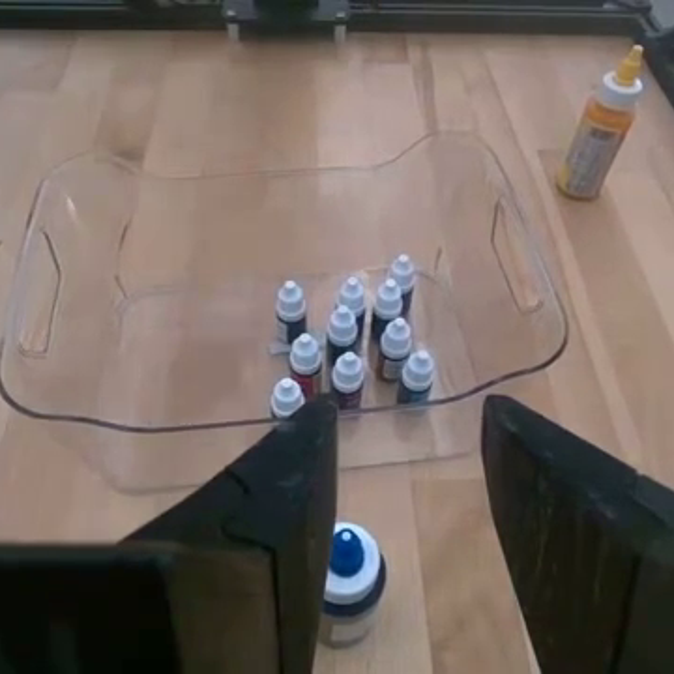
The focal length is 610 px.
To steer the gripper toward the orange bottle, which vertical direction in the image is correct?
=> up
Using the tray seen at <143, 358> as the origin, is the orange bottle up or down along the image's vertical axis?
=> up
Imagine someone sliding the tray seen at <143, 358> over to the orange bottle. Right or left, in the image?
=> right
